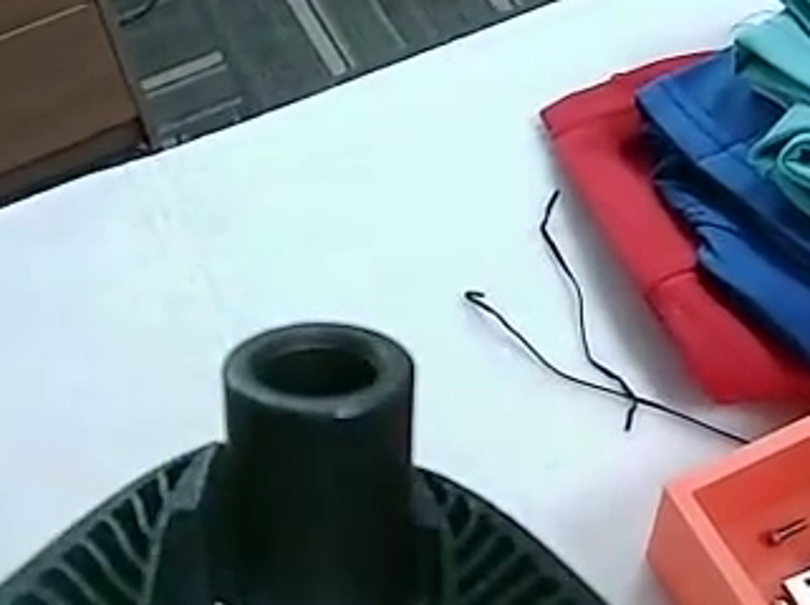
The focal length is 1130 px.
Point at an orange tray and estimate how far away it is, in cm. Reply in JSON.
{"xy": [712, 555], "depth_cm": 28.3}
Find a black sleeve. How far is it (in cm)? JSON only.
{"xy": [316, 480], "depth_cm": 12.1}
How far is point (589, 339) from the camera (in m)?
0.38
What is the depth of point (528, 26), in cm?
45.5
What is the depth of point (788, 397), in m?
0.34
